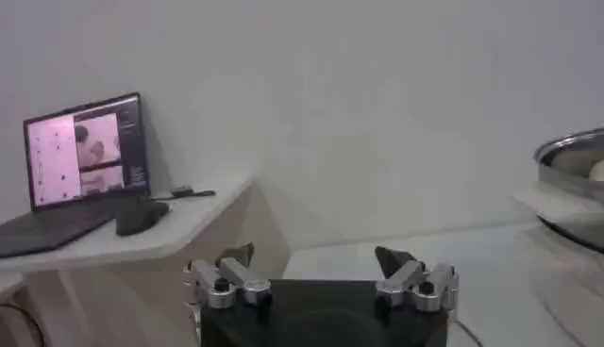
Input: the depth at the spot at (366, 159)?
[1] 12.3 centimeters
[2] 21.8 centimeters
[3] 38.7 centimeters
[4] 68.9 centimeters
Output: 4
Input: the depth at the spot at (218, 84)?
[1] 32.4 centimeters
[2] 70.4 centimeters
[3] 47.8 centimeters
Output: 2
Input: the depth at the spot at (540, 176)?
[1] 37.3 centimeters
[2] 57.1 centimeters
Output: 1
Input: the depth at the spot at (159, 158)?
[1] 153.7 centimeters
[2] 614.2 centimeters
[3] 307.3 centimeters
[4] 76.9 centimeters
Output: 4
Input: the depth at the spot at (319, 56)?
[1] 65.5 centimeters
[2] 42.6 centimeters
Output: 1
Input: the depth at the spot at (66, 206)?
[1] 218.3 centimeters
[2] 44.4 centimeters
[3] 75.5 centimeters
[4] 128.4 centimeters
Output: 3
